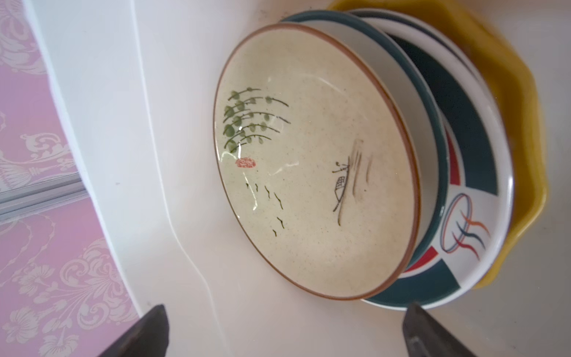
1. distance from point 559,307 to the teal-rimmed plate at 421,114, in meters? Roughly is fine.
0.15 meters.
2. distance from the yellow plate at 517,107 to point 527,155, in meters? Roughly is fine.
0.02 meters.
3. distance from point 258,241 to point 188,169, in meters? Roughly is fine.
0.09 meters.
